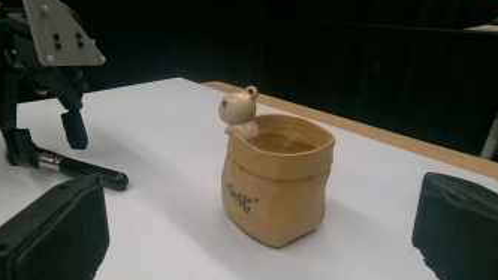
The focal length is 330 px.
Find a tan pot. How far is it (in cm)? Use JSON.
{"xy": [277, 166], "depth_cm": 20.6}
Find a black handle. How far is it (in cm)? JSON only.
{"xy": [72, 166], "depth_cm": 32.2}
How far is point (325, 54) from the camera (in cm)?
155.4
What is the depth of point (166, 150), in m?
0.390
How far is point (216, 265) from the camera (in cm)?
22.4
